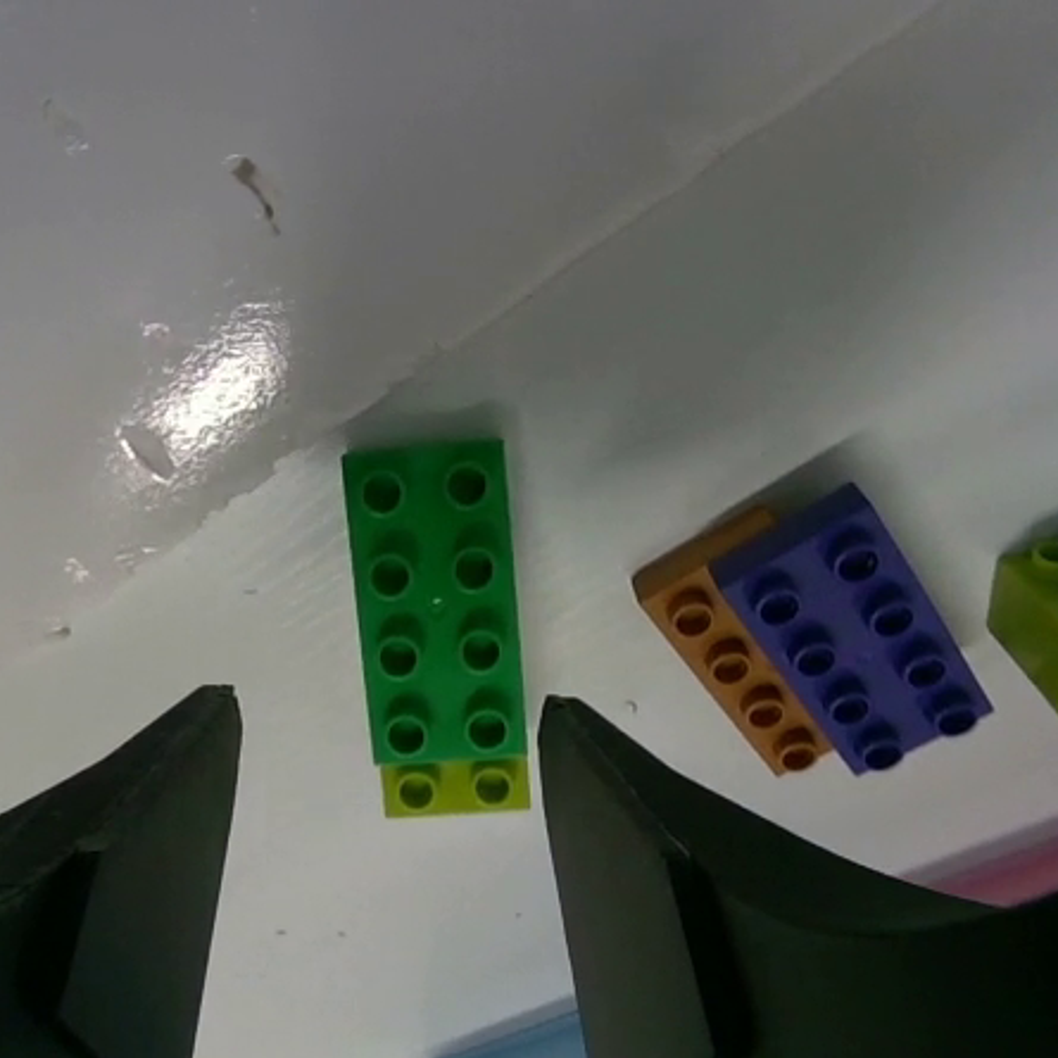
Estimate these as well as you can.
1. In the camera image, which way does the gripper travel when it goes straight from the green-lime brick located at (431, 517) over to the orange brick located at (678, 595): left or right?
Right
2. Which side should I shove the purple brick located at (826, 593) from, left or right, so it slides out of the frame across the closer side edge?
Left
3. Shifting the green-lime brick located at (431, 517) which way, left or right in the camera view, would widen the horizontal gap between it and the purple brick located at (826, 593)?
Left
